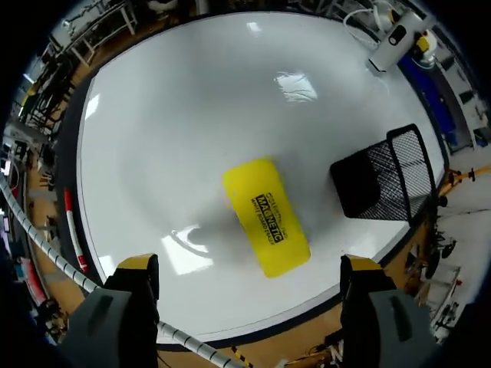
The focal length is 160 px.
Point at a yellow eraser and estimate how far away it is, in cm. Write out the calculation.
Location: (256, 195)
Endpoints: (243, 228), (290, 206)
Span in pixels = sqrt((290 - 243)^2 + (228 - 206)^2) = 52 px
Real span ≈ 4.6 cm
Depth = focal length * real span / span in pixels = 160 * 4.6 / 52 = 14.2 cm
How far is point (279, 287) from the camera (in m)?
0.16
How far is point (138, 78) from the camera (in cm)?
17.8
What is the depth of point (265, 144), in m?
0.17
